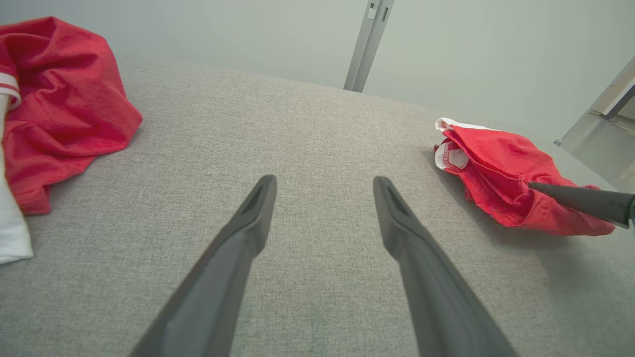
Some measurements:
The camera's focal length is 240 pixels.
how much farther pixel (69, 255) is than pixel (221, 260) ... 7.9 cm
range to pixel (68, 210) ... 16.2 cm
camera depth of pixel (567, 265) ... 23.7 cm
